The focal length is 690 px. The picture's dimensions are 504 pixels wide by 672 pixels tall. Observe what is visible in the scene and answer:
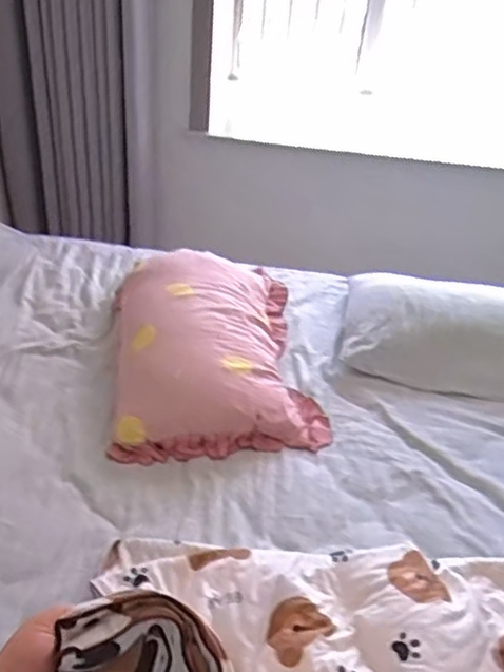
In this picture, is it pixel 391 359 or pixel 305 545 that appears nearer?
pixel 305 545

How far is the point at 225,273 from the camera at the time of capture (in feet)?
5.865

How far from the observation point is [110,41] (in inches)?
95.89

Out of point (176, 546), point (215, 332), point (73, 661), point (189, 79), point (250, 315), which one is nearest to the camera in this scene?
point (73, 661)

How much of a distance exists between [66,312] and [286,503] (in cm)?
83.2

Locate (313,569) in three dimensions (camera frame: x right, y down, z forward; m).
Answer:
(0.103, 0.388, 1.122)

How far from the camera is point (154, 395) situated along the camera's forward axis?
4.816ft

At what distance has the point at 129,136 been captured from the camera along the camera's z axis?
2.589 m

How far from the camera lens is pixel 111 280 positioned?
1.937 metres

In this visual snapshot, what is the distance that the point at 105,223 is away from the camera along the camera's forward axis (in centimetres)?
279.8

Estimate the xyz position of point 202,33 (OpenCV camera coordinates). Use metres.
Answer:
(-0.173, -1.045, 2.550)

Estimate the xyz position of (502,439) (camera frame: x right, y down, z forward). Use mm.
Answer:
(552, 229, 1526)

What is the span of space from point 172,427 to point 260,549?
1.198 ft

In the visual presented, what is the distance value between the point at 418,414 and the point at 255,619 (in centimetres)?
68.7

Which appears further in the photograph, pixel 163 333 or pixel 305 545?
pixel 163 333

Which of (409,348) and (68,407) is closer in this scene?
(68,407)

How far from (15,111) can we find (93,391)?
1.513m

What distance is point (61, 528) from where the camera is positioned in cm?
119.8

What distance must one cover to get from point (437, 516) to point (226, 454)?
430mm

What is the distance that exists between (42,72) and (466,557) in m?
2.155

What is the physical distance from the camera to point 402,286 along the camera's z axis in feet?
6.050

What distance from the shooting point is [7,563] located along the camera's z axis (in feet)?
3.686

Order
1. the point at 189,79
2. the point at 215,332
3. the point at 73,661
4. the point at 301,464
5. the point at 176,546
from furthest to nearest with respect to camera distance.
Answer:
the point at 189,79 > the point at 215,332 > the point at 301,464 > the point at 176,546 > the point at 73,661
